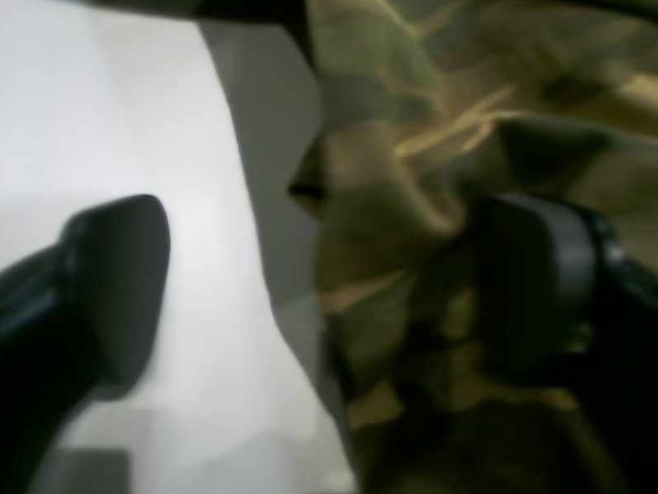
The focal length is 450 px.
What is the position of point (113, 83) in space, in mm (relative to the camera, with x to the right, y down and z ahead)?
(-52, -39, 108)

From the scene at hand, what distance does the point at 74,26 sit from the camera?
0.351 feet

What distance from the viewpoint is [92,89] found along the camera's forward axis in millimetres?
106

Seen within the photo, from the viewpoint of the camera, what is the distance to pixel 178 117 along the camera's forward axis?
11.2cm

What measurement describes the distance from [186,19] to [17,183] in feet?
0.189

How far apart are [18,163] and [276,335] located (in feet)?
0.227

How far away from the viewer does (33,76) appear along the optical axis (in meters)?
0.103

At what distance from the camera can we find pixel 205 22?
0.385 feet

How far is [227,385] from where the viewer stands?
105mm

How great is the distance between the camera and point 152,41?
0.112m

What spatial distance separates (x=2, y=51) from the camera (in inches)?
3.99

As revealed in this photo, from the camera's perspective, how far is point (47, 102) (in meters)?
0.103

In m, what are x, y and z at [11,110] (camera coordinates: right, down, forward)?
(-0.071, -0.030, 0.100)

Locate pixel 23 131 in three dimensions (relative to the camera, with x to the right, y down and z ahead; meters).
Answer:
(-0.068, -0.026, 0.100)

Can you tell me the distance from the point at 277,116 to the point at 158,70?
0.102 ft

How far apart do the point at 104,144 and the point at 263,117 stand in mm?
39
